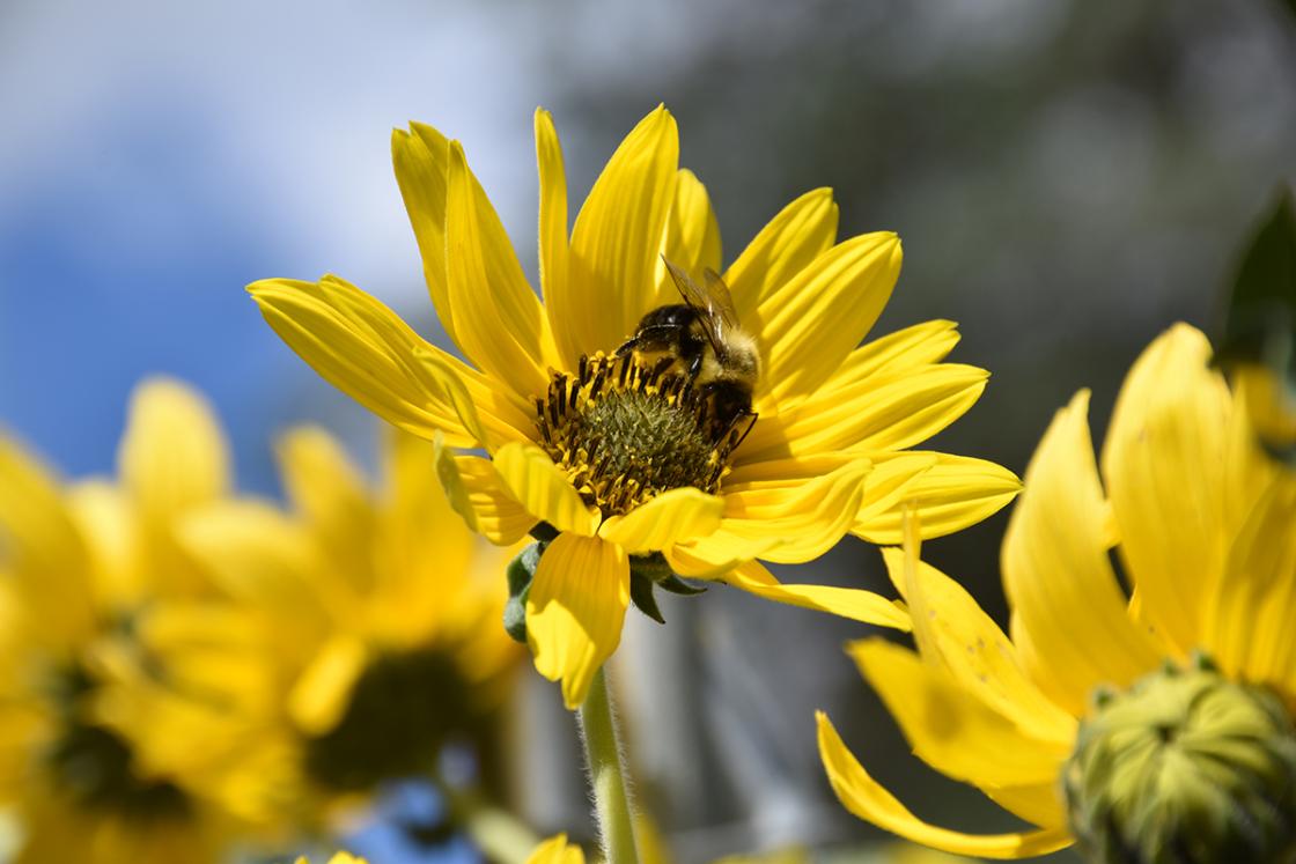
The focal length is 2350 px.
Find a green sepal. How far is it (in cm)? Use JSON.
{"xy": [520, 590], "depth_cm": 19.9}
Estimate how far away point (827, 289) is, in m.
0.222
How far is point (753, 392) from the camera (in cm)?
24.0
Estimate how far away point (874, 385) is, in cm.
21.7
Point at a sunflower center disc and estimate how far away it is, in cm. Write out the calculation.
Position in the image: (634, 432)
Endpoints: (536, 411), (730, 452)
Apparent span = √((730 − 536)² + (452 − 411)²) = 198 px
Actual span ≈ 2.0 cm
Distance from the camera = focal length × actual span / apparent span = 2350 × 2.0 / 198 = 23.7 cm
